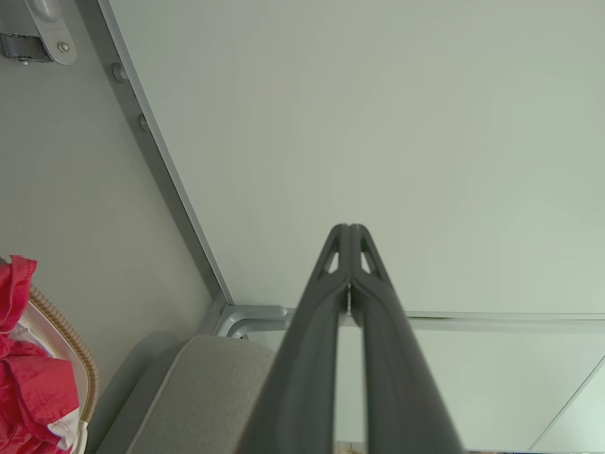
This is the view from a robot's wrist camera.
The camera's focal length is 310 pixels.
Would you say the spot at pixel <440, 145> or the spot at pixel <563, 362> is farther from the camera?
The spot at pixel <563, 362>
How far away from the viewer does the spot at pixel <7, 248> sit?
About 457 mm
Distance between the spot at pixel <459, 186> and the spot at pixel <469, 210> please
About 63 mm
2000 mm: is the spot at pixel <310, 251> farther than that from the camera? Yes or no?
No
Measure the spot at pixel <440, 145> to the spot at pixel <7, 248>, straight line.
About 684 mm
